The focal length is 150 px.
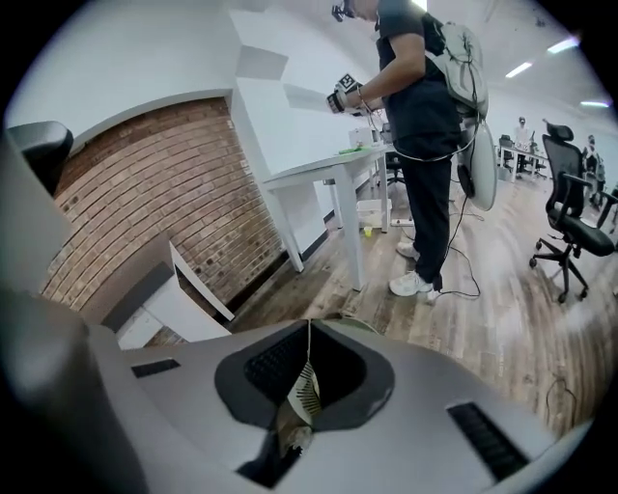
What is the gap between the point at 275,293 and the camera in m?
1.027

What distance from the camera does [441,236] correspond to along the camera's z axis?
0.497 metres

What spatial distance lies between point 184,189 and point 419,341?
1.437 meters

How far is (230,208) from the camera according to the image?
2.891 feet

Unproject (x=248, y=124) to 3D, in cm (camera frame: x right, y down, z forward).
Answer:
(-38.1, -75.9, 70.2)

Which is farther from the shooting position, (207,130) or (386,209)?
(386,209)

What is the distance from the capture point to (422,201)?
1.557 feet

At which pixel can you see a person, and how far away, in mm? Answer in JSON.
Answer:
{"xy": [424, 146], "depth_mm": 348}

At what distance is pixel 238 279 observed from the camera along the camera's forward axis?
99.4 cm

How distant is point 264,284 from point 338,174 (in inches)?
38.67

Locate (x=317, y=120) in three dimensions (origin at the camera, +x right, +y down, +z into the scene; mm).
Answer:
(75, -1470, 1360)

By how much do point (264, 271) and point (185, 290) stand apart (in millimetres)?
588

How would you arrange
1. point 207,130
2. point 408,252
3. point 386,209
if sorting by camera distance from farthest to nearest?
point 386,209 > point 408,252 > point 207,130

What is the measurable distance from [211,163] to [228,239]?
50.1cm

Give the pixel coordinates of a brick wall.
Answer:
[165,183]

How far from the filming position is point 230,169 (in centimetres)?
82.5

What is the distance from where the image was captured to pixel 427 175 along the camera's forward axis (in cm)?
40.1

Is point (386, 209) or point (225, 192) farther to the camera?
point (386, 209)

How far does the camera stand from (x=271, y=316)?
2.858ft
